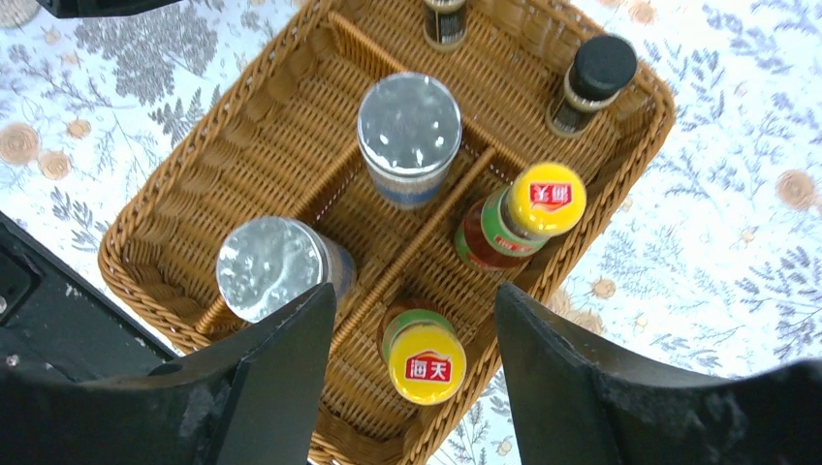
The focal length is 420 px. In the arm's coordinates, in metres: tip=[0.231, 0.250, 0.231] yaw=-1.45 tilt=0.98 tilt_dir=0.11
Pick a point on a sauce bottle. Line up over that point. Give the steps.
Sauce bottle: pixel (532, 210)
Going straight down, the gripper lands at: (413, 283)
Gap right in the picture ≈ 0.052 m
Gap up in the picture ≈ 0.033 m
Picture right, in the arm's axes = (cos(yaw), sin(yaw)) = (cos(-1.45), sin(-1.45)) = (0.121, -0.993)
Picture up, in the arm's axes = (-sin(yaw), cos(yaw)) = (0.993, 0.121)
Move = gap right × picture right + gap up × picture up = 0.052 × (0.121, -0.993) + 0.033 × (0.993, 0.121) = (0.039, -0.048) m
New position = tip + move = (0.231, 0.250) + (0.039, -0.048) = (0.270, 0.202) m
Length of the move = √(0.039² + (-0.048)²) = 0.062 m
Already lined up (within 0.02 m)? 0.062 ≥ 0.02, so no
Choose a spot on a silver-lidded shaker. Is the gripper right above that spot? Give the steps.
Silver-lidded shaker: pixel (409, 121)
Going straight down, the gripper lands at: (413, 283)
Gap right in the picture ≈ -0.001 m
Gap up in the picture ≈ 0.089 m
Picture right, in the arm's axes = (cos(yaw), sin(yaw)) = (cos(-1.45), sin(-1.45)) = (0.121, -0.993)
Picture up, in the arm's axes = (-sin(yaw), cos(yaw)) = (0.993, 0.121)
Move = gap right × picture right + gap up × picture up = -0.001 × (0.121, -0.993) + 0.089 × (0.993, 0.121) = (0.088, 0.012) m
New position = tip + move = (0.231, 0.250) + (0.088, 0.012) = (0.319, 0.262) m
Length of the move = √(0.088² + 0.012²) = 0.089 m
Lined up (within 0.02 m)? 0.089 ≥ 0.02, so no
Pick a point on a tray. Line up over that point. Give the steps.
Tray: pixel (267, 160)
Going straight down, the gripper lands at: (413, 283)
Gap right in the picture ≈ -0.131 m
Gap up in the picture ≈ 0.112 m
Picture right, in the arm's axes = (cos(yaw), sin(yaw)) = (cos(-1.45), sin(-1.45)) = (0.121, -0.993)
Picture up, in the arm's axes = (-sin(yaw), cos(yaw)) = (0.993, 0.121)
Move = gap right × picture right + gap up × picture up = -0.131 × (0.121, -0.993) + 0.112 × (0.993, 0.121) = (0.095, 0.144) m
New position = tip + move = (0.231, 0.250) + (0.095, 0.144) = (0.326, 0.394) m
Length of the move = √(0.095² + 0.144²) = 0.173 m
Already lined up (within 0.02 m)? 0.173 ≥ 0.02, so no
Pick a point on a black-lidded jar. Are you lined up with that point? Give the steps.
Black-lidded jar: pixel (600, 73)
Going straight down, the gripper lands at: (413, 283)
Gap right in the picture ≈ 0.126 m
Gap up in the picture ≈ 0.138 m
Picture right, in the arm's axes = (cos(yaw), sin(yaw)) = (cos(-1.45), sin(-1.45)) = (0.121, -0.993)
Picture up, in the arm's axes = (-sin(yaw), cos(yaw)) = (0.993, 0.121)
Move = gap right × picture right + gap up × picture up = 0.126 × (0.121, -0.993) + 0.138 × (0.993, 0.121) = (0.152, -0.108) m
New position = tip + move = (0.231, 0.250) + (0.152, -0.108) = (0.383, 0.142) m
Length of the move = √(0.152² + (-0.108)²) = 0.186 m
Lined up (within 0.02 m)? 0.186 ≥ 0.02, so no
